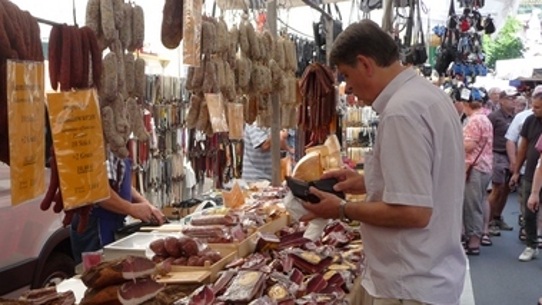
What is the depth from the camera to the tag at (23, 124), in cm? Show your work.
Edge pixels: (26, 60), (26, 201)
True span across the view ≈ 29.3 cm
Span in the image = 201 − 60 = 141 px
Focal length ≈ 740 px
Distance = focal length × true span ÷ span in the image = 740 × 29.3 ÷ 141 = 153.8 cm
